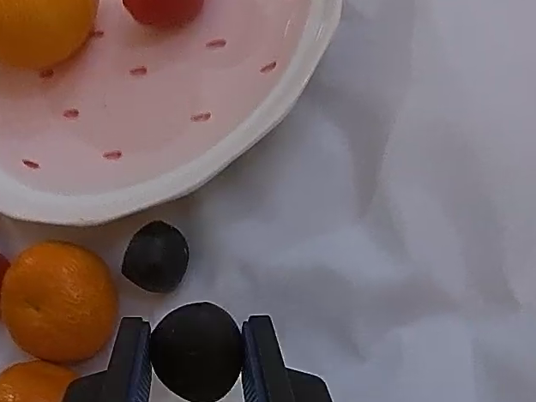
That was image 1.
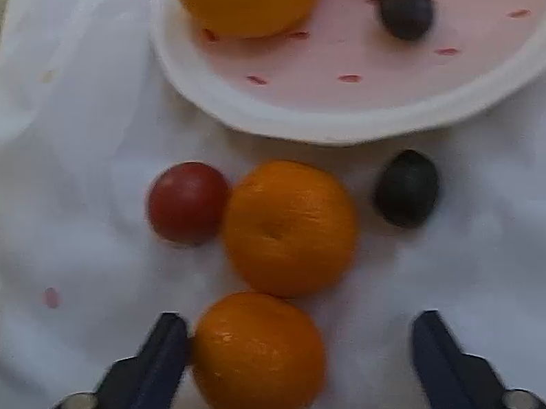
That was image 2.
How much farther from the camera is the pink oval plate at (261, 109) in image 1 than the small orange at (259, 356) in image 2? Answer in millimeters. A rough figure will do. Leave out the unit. 61
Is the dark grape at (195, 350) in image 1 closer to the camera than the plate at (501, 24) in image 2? Yes
